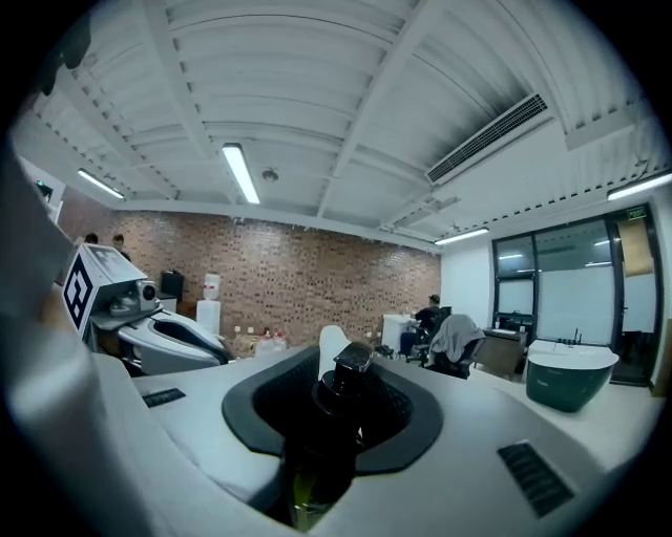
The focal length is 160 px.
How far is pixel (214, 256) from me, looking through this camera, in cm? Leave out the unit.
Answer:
315.6
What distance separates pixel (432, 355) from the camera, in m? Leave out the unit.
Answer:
2.072
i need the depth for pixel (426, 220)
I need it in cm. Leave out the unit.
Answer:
370.2
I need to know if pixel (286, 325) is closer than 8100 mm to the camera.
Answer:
yes
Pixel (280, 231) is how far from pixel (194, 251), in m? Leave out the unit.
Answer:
2.131
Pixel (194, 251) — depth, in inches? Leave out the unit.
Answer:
119.1
